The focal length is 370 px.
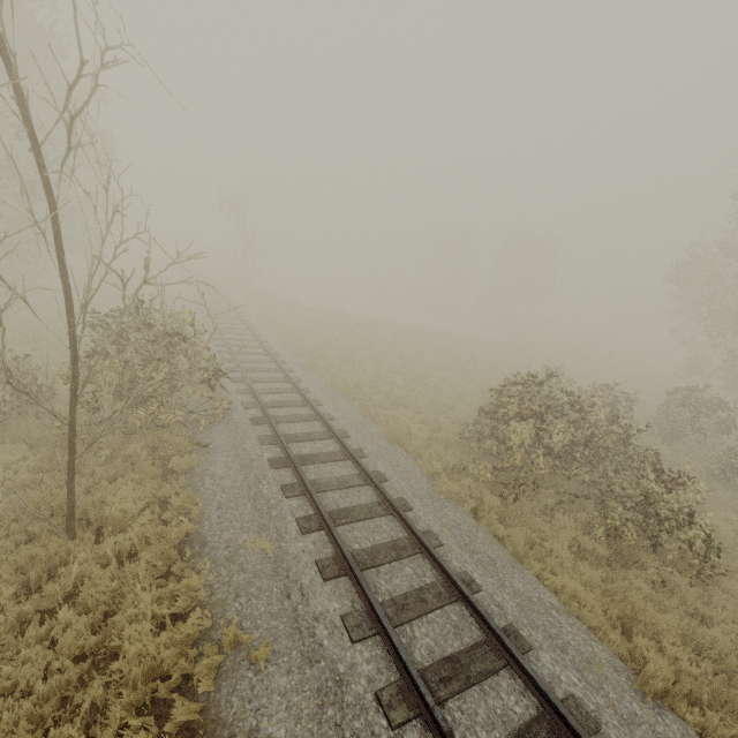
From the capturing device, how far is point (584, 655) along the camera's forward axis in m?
5.70

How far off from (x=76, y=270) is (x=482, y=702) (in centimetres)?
3338

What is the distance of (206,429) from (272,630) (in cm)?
578

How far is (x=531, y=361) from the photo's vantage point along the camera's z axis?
28.0 metres

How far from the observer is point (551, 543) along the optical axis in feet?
27.6

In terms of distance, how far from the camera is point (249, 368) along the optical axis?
1388cm

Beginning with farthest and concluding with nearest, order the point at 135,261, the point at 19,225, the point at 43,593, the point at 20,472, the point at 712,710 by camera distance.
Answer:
the point at 135,261, the point at 19,225, the point at 20,472, the point at 712,710, the point at 43,593

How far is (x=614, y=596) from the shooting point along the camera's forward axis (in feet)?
23.7

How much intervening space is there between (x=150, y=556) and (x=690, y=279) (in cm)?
2982

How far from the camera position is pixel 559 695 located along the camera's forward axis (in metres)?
4.92

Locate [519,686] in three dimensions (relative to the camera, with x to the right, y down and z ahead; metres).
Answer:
(2.01, 4.24, 4.92)

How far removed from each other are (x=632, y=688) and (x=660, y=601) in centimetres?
251

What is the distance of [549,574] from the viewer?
7.34 metres

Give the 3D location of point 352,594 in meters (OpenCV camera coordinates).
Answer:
(-0.26, 3.51, 5.74)

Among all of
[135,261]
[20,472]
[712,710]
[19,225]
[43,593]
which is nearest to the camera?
[43,593]

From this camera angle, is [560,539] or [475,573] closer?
[475,573]

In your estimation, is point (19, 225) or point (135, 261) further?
point (135, 261)

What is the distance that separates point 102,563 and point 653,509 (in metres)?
11.2

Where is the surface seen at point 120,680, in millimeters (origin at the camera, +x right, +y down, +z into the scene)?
(-3057, 3837, 4539)

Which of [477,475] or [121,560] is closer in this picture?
[121,560]

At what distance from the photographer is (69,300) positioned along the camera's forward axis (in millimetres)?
4941
